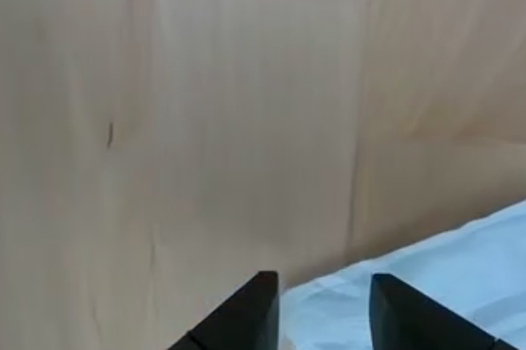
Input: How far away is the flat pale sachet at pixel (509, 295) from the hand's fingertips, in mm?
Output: Approximately 44 millimetres.
